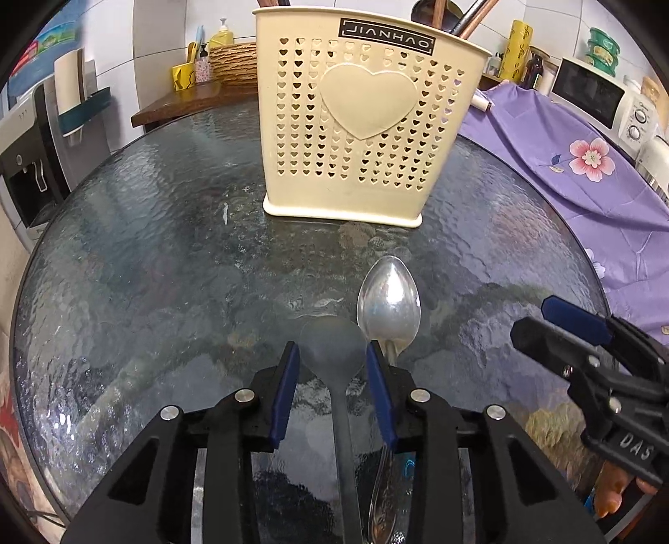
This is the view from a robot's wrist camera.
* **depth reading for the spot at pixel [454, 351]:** 14.2 cm
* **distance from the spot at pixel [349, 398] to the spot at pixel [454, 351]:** 7.2 cm
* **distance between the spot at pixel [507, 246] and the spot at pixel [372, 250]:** 15.4 cm
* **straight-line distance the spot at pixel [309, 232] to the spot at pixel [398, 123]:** 10.1 cm
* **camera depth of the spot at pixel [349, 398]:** 12.0 cm
